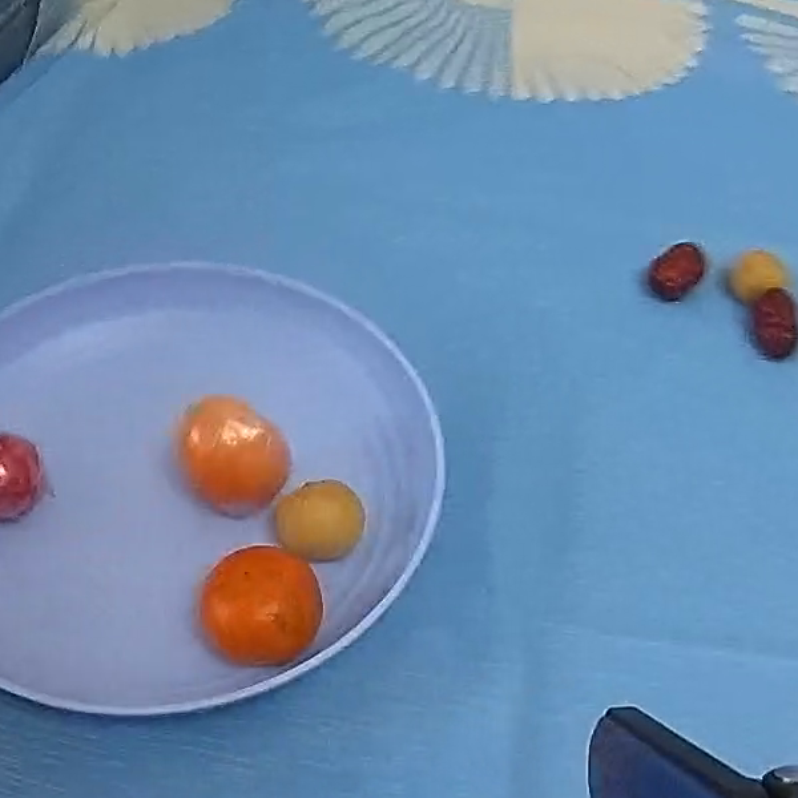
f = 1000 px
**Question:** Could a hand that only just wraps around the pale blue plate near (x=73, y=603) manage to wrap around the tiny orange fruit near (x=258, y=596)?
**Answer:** yes

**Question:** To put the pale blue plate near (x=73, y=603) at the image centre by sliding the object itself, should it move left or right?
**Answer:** right

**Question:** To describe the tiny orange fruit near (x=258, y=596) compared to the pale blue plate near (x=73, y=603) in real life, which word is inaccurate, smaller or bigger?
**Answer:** bigger

